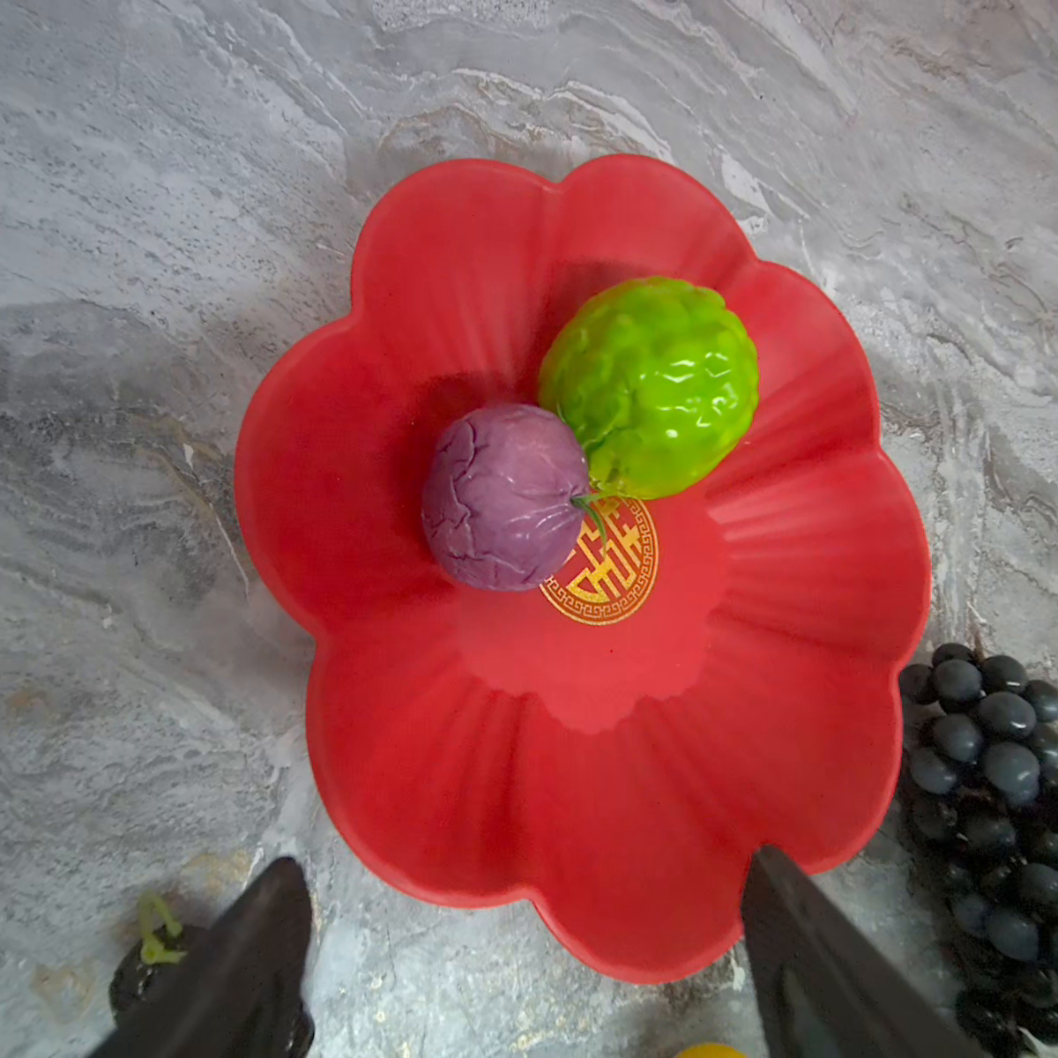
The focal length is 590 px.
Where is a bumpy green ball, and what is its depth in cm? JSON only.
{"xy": [651, 365], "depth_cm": 18.7}
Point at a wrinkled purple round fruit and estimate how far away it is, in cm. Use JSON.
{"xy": [510, 472], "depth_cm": 17.7}
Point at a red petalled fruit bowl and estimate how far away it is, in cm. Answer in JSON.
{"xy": [569, 743], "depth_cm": 22.3}
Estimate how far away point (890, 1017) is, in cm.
6.2
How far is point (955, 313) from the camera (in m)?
0.366
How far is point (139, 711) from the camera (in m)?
0.180
